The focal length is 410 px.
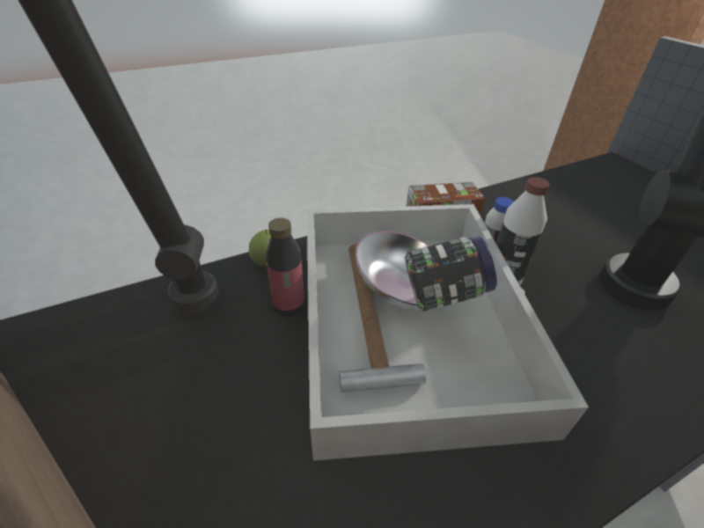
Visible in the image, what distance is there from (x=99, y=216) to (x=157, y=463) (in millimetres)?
2182

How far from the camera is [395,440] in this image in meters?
0.46

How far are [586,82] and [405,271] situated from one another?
1515 millimetres

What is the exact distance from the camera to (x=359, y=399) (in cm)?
52.5

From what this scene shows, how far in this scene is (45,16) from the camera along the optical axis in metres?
0.37

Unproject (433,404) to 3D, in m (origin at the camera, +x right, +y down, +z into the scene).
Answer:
(0.104, 0.179, 0.522)

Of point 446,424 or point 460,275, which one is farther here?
point 460,275

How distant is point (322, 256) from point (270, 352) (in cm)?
21.7

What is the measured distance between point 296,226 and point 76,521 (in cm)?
189.8

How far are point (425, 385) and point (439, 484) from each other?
0.12 metres

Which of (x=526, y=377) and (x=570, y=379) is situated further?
(x=526, y=377)

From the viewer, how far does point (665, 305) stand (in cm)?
64.9

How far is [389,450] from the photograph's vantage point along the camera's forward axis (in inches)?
18.48

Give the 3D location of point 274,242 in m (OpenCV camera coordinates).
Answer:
(-0.104, -0.029, 0.550)

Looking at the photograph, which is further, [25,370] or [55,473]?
[25,370]

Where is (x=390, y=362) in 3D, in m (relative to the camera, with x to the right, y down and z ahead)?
(0.053, 0.136, 0.569)

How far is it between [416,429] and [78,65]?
0.51 meters

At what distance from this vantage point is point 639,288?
0.64 metres

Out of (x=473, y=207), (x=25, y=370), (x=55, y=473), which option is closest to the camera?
(x=55, y=473)

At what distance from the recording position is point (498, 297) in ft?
2.07

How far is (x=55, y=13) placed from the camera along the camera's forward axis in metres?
0.38

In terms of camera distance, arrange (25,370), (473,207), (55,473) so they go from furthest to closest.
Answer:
1. (473,207)
2. (25,370)
3. (55,473)

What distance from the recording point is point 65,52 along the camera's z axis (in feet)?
1.29
